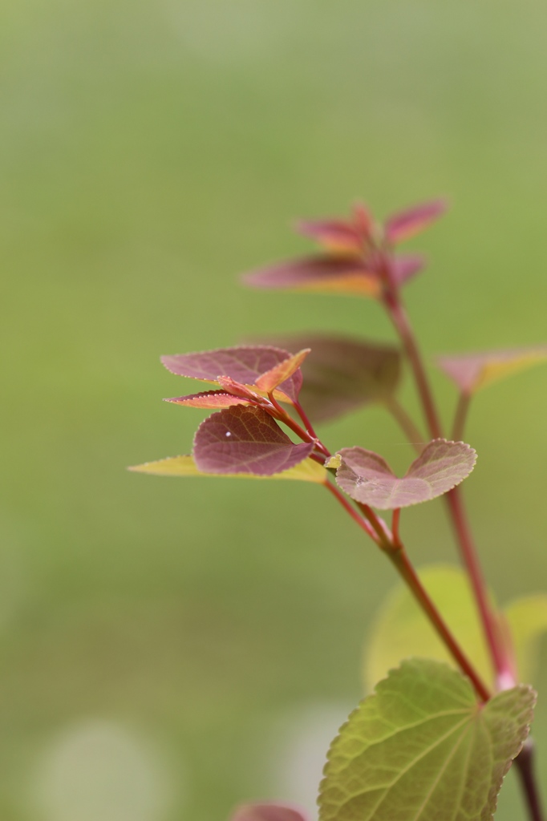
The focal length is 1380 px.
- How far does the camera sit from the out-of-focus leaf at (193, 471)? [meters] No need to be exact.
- 0.30 meters
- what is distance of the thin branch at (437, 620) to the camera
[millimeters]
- 312 millimeters
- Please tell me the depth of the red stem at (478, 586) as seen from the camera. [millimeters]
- 362 millimeters
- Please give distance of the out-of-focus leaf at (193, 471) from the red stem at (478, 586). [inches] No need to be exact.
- 4 inches
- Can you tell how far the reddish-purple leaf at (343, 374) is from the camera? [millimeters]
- 410 millimeters
